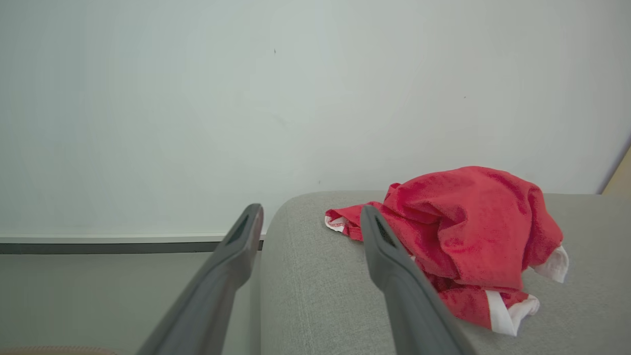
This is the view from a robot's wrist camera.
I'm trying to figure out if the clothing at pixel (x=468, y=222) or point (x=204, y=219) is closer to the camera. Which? The clothing at pixel (x=468, y=222).
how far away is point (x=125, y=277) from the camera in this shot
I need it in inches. 25.6 inches.
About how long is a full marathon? About 42.2 km
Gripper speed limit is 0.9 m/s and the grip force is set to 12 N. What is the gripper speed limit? 0.9 m/s
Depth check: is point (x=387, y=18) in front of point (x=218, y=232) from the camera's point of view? Yes.
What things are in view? A bunched red and white cloth item, a grey upholstered surface, a pale wall, the floor and two gripper fingers.
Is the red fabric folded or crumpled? Crumpled
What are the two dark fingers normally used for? Gripping and picking things up
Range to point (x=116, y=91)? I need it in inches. 22.3 inches.
